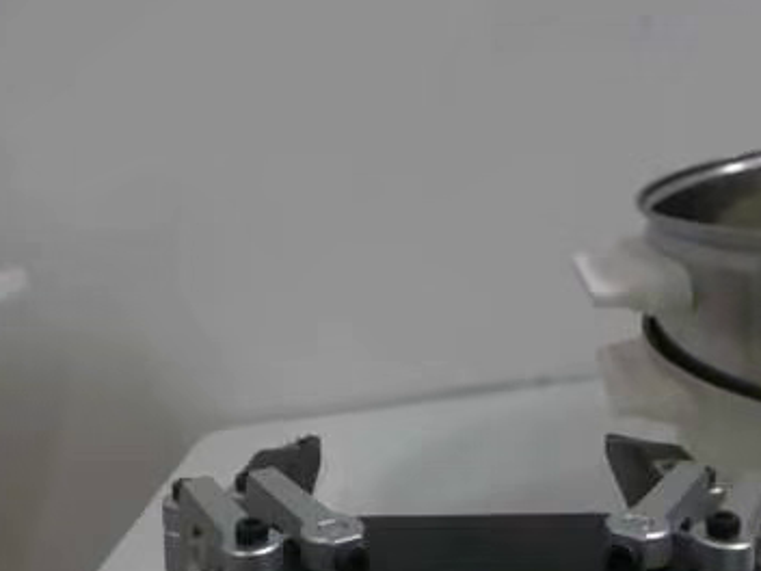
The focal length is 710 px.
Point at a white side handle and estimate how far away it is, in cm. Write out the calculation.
Pixel: (634, 277)
Endpoints: (580, 276), (688, 276)
Span in pixels = 688 − 580 = 108 px
Real span ≈ 5.3 cm
Depth = focal length × real span / span in pixels = 710 × 5.3 / 108 = 34.8 cm
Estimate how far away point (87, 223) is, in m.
0.698
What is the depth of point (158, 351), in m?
0.730
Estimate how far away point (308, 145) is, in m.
0.665
